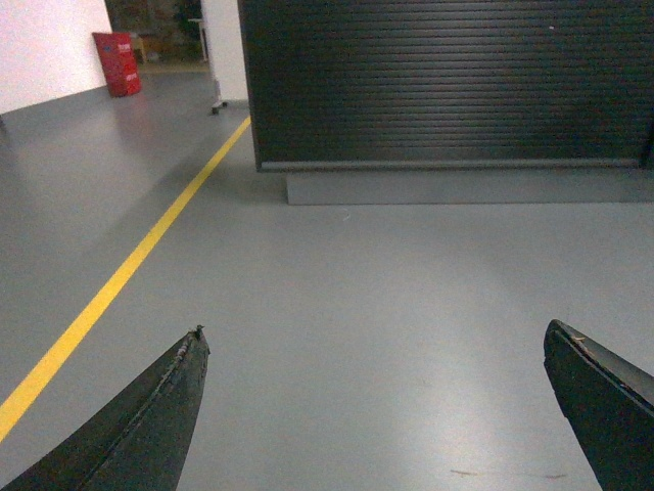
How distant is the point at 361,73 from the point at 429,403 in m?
1.013

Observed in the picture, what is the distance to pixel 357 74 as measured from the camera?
4.288 feet

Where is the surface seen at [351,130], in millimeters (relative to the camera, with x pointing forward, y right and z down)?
(1396, 47, -422)

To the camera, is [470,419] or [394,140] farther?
[394,140]

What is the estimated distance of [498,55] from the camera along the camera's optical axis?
4.143ft

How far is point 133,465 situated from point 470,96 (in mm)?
1444

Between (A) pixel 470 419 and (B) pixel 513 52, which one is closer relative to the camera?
(A) pixel 470 419

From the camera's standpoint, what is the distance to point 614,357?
0.083 metres

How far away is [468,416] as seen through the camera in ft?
2.469

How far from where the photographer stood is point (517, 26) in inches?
48.07

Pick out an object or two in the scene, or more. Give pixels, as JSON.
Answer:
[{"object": "white wall", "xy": [46, 46]}]

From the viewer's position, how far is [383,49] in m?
1.268

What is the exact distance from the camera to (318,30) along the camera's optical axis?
4.105ft

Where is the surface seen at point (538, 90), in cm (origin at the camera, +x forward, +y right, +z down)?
(130.2, 63.9, -52.3)

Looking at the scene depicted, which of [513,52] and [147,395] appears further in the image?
[513,52]

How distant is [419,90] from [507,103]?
0.289 m

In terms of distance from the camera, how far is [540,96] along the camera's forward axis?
1311 mm
